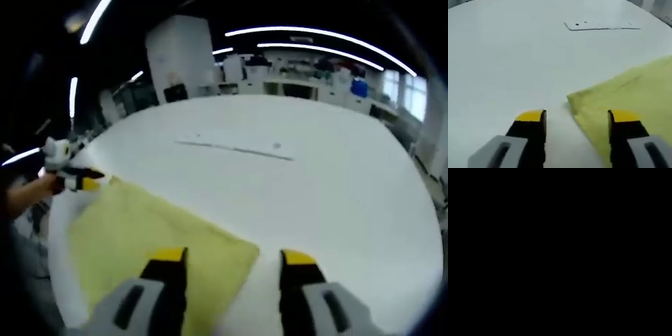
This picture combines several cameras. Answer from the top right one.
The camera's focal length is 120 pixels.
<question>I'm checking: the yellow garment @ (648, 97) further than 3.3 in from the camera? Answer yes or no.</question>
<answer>yes</answer>
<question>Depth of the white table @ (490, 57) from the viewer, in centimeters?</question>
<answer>Estimated at 21.6 cm.</answer>
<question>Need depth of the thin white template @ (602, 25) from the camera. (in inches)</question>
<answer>12.8 in, roughly.</answer>
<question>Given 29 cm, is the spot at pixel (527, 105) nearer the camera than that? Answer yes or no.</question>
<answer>yes</answer>
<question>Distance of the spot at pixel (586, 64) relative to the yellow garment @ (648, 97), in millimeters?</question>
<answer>About 130 mm, straight-line.</answer>
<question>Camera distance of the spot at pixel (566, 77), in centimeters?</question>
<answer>19.8 cm from the camera.</answer>
